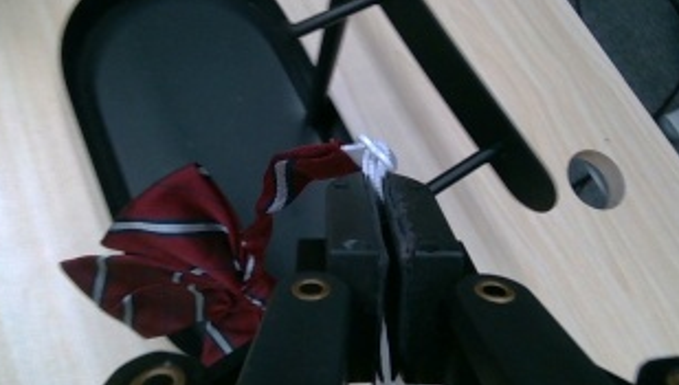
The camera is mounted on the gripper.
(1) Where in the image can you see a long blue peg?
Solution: I can't tell, because I don't see any long blue peg.
(2) Locate a rack peg with one point.
Solution: 464,170
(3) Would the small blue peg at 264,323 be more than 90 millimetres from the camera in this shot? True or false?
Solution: I don't see a small blue peg.
(4) How far is it from pixel 25,377 over to pixel 636,271? Tell me briefly.
Solution: Around 410 millimetres.
